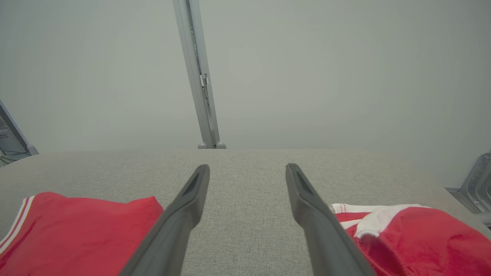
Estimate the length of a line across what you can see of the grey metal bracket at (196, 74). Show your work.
Physical span ≈ 7.6 cm
Endpoints: (188, 76), (209, 72)
Span in pixels = √((209 − 188)² + (76 − 72)²) = 21 px
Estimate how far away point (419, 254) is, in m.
0.176
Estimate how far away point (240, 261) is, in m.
0.209
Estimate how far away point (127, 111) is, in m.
0.750
